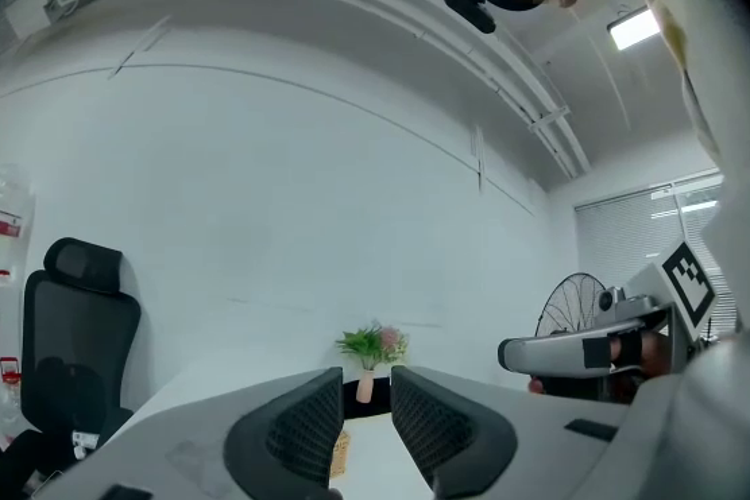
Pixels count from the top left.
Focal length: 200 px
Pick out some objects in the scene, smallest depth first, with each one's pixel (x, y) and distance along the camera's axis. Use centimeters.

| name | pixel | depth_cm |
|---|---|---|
| pink vase | [364, 388] | 68.9 |
| green plant | [374, 345] | 71.2 |

